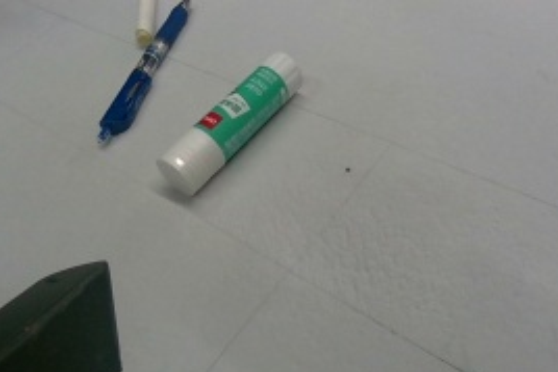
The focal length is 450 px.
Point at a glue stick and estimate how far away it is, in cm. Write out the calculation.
Pixel: (225, 129)
Edges: (217, 107), (247, 138)
Apparent size = √((247 − 217)² + (138 − 107)²) = 43 px
Actual size ≈ 2.2 cm
Distance from the camera = focal length × actual size / apparent size = 450 × 2.2 / 43 = 23.0 cm
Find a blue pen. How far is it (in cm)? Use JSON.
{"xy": [115, 123], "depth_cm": 27.5}
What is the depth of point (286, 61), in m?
0.257
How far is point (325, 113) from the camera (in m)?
0.262
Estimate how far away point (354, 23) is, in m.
0.305
